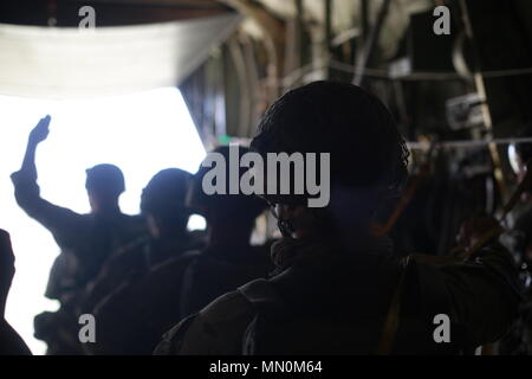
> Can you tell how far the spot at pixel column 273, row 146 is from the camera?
2023 mm
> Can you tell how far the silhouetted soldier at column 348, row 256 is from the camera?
2000 mm
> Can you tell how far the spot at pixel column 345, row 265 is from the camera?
1983 mm
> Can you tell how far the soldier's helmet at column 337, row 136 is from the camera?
1991 mm
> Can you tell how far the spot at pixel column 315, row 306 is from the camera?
1952 mm
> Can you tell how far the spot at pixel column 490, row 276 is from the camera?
2157 mm
